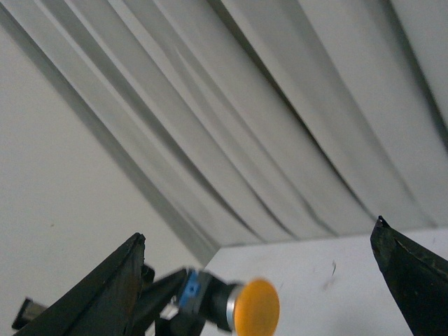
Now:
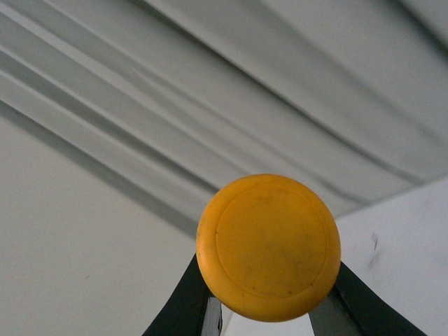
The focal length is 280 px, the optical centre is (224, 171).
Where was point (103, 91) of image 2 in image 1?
[137, 56]
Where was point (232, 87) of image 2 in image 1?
[262, 97]
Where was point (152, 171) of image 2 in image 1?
[150, 145]
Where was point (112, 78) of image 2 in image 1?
[152, 48]
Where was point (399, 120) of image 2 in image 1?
[390, 173]
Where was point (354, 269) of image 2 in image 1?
[309, 287]
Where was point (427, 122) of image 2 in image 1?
[411, 182]
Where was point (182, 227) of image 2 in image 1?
[157, 206]
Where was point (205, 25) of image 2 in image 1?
[262, 38]
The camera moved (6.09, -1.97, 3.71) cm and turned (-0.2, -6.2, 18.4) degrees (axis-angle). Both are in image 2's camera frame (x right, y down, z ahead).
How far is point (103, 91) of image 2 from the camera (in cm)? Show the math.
Match in image 1: (137, 56)
Lens distortion: small
Without the rotation = (137, 56) rotated by (0.2, 6.2, -18.4) degrees = (138, 86)
Disparity in x = 138 - 103 = 35 px
Pixels from centre = 138 - 224 = -86 px
Depth = (focal length · move right - pixels from centre · move ahead) / disparity = (280 · 6.09 - (-86) · 3.71) / 35 = (1705.2 - (-319.06)) / 35 = 2024.26 / 35 = 57.8 cm
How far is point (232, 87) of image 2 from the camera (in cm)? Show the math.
Match in image 1: (262, 97)
Lens distortion: small
Without the rotation = (262, 97) rotated by (0.2, 6.2, -18.4) degrees = (267, 82)
Disparity in x = 267 - 232 = 35 px
Pixels from centre = 267 - 224 = 43 px
Depth = (focal length · move right - pixels from centre · move ahead) / disparity = (280 · 6.09 - 43 · 3.71) / 35 = (1705.2 - 159.53) / 35 = 1545.67 / 35 = 44.2 cm
